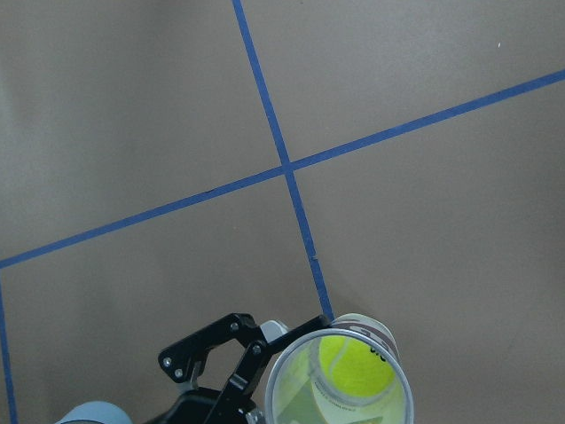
please estimate depth for pixel (163, 35) -> The camera is 520 millimeters from pixel (163, 35).
please estimate depth for pixel (482, 336) -> The camera is 389 millimeters from pixel (482, 336).
please estimate depth for pixel (38, 116) -> The camera is 547 millimeters from pixel (38, 116).
